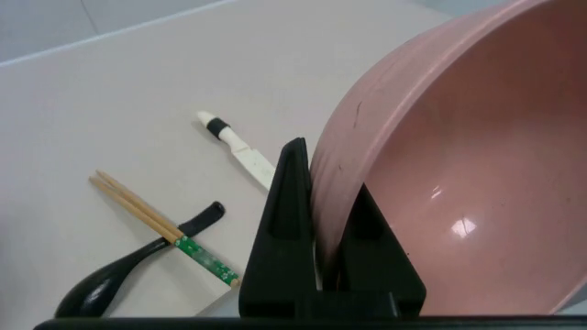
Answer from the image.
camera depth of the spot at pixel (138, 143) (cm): 40.0
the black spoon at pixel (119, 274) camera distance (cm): 25.5
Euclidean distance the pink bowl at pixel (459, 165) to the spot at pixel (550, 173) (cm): 3.9
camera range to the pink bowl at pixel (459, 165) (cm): 14.9
